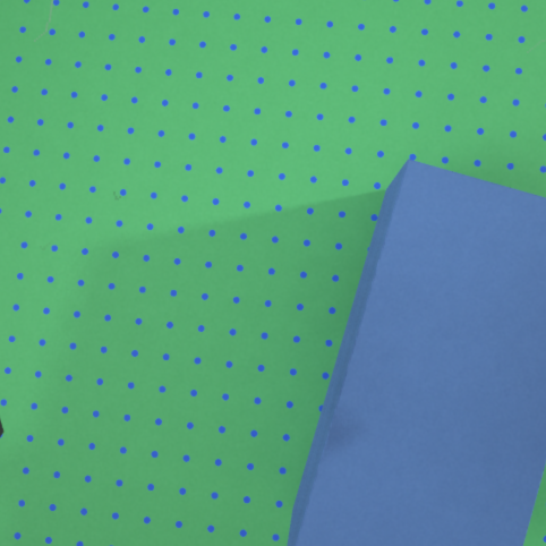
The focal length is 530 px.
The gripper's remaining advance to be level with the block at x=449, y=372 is 0.9 inches.
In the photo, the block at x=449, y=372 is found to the right of the gripper.
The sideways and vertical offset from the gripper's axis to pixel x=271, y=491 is 0.3 inches left and 3.2 inches down.
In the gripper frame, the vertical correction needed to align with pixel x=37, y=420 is 2.5 inches down.
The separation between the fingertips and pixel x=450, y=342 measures 1.9 inches.
